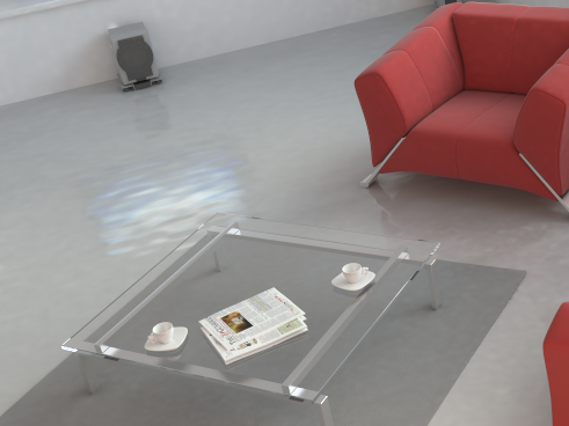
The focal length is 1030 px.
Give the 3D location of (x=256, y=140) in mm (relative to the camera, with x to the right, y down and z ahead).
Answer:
(-163, -438, 6342)

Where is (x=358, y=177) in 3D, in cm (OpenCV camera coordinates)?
(41, -19, 565)

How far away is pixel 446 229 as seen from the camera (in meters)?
4.98

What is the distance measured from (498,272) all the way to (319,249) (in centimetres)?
82

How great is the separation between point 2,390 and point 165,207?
1589 millimetres

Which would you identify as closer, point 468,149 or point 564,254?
point 564,254

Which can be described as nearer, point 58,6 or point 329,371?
point 329,371

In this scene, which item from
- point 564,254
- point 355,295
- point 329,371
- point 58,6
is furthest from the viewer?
point 58,6

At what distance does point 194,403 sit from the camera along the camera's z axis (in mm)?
4122

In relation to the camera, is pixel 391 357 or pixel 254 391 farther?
pixel 391 357

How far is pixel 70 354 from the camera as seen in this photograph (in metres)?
4.62

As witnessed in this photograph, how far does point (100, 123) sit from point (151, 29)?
101 cm

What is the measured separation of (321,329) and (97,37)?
14.3 ft

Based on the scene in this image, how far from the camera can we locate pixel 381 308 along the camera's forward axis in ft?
13.0

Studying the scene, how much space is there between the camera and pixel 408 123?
517 centimetres

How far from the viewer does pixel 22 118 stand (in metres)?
7.37

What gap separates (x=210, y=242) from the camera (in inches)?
184

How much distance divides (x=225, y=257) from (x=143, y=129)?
2487 mm

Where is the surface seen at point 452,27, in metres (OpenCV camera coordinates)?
(0.91, -1.00, 5.54)

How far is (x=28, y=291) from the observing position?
17.1ft

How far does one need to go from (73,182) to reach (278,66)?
6.18 ft

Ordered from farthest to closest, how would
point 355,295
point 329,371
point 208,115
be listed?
1. point 208,115
2. point 355,295
3. point 329,371

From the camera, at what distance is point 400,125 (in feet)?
16.9
